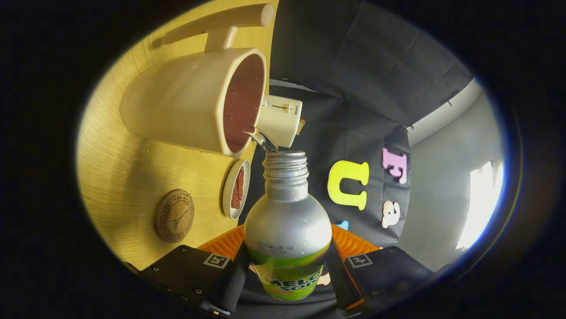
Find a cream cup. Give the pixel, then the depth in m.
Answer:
[194, 100], 0.047 m

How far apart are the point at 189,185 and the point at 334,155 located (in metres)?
0.73

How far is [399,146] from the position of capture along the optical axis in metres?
0.93

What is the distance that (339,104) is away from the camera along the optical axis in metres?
0.92

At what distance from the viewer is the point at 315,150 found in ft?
2.55

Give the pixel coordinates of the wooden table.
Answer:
(122, 177)

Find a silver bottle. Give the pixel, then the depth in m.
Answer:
(287, 214), 0.083 m

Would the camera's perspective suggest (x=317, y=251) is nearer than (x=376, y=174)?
Yes

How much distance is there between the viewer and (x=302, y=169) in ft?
0.29

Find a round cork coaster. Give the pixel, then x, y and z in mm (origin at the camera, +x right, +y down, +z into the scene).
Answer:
(174, 216), at (-143, 82, 137)

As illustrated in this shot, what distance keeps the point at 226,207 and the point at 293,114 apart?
1.102 ft

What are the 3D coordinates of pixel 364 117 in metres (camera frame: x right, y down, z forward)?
(0.601, -0.361, 0.920)

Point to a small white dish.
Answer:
(235, 188)

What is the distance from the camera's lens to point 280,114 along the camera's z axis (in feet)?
1.33

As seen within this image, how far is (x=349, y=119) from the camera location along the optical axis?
883 millimetres

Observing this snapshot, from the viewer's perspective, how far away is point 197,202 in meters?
0.20

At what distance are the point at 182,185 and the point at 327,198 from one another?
687mm

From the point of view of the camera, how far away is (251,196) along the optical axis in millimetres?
664

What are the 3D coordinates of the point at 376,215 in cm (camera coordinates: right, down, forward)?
(59.7, 40.2, 72.7)

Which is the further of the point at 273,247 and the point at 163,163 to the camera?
the point at 163,163

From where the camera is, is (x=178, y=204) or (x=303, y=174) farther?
(x=178, y=204)

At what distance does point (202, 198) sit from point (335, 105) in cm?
98.3
